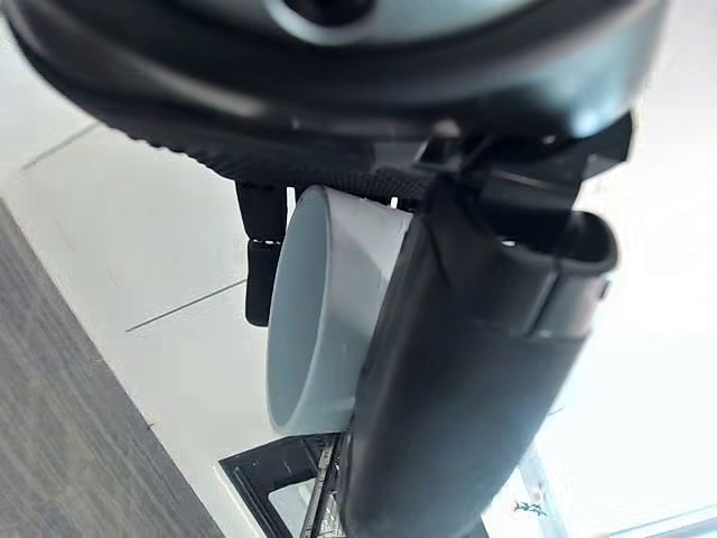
1. At what distance from the camera does point 501,471 appear, in cm? Roughly is fine. Don't use digits.
seven centimetres
2. Need to know if point 342,465 is further from the camera than point 236,277. Write 1 for yes and 0 for no.
0
3. What is the depth value of point 373,499, in cm? Roughly is fine. Don't use digits.
eight centimetres
4. Compare point 202,326 with point 373,500: which one is closer to the camera?
point 373,500
5. Depth estimate for point 380,204, please. Measure in cm. Roughly is fine. Don't use digits.
eleven centimetres
